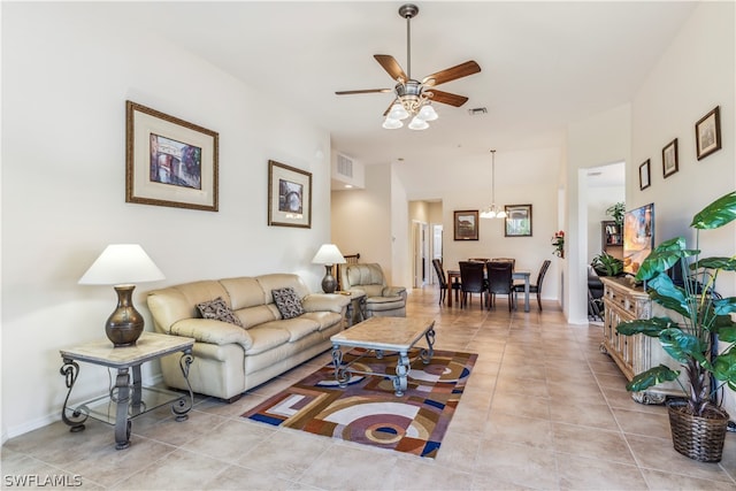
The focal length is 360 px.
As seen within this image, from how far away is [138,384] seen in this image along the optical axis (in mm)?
2807

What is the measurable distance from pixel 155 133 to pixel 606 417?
428cm

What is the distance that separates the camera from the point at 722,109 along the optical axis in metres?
2.56

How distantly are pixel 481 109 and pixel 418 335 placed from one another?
11.0ft

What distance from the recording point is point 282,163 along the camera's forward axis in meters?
4.87

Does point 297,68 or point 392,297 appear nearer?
point 297,68

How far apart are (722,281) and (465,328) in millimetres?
3239

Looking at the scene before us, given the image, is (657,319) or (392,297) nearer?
(657,319)

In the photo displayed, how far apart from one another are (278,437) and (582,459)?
185cm

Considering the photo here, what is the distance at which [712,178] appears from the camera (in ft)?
8.91

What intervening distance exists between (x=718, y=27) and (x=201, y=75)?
4318 millimetres

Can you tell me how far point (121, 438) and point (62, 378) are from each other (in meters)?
0.78

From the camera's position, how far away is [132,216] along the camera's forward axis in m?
3.05

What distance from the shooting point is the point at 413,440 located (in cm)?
232

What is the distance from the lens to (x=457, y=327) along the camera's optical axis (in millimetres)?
5598

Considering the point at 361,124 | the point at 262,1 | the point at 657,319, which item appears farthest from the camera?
the point at 361,124

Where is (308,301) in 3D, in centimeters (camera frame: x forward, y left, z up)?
(449, 73, -69)

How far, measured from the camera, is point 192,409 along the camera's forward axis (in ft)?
9.18

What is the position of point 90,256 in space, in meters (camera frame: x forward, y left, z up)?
(2.75, 2.09, -0.09)

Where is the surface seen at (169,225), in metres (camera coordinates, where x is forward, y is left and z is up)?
(3.37, 1.83, 0.18)

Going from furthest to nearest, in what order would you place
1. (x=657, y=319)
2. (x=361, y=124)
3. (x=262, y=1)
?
(x=361, y=124) > (x=262, y=1) > (x=657, y=319)

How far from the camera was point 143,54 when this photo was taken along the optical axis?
3125 mm
